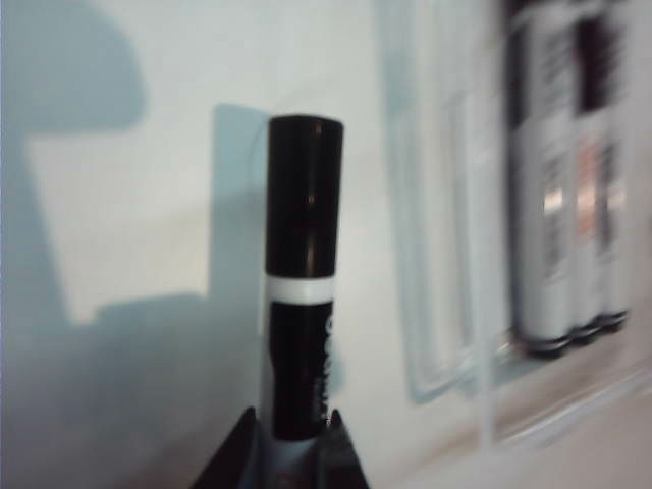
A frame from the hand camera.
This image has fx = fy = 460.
- Is the surface at <447, 348> at a shallower depth than the surface at <140, 134>?
- No
- What's the distance to the surface at <263, 436> from the camera position? Measure in centimetres. Roughly is fine.
- 9 centimetres
- Judge whether the surface at <155, 164> lies more than 5 centimetres away from the camera.
- Yes
- From the viewpoint of this shot, is the surface at <300, 92> under 6 centimetres away?
- No
- What is the distance between the camera and the surface at <594, 71>? Measure in centimetres. Roughly is fine.
- 15 centimetres
- The surface at <311, 313> — depth? Measure in centimetres. Roughly is fine.
- 8 centimetres
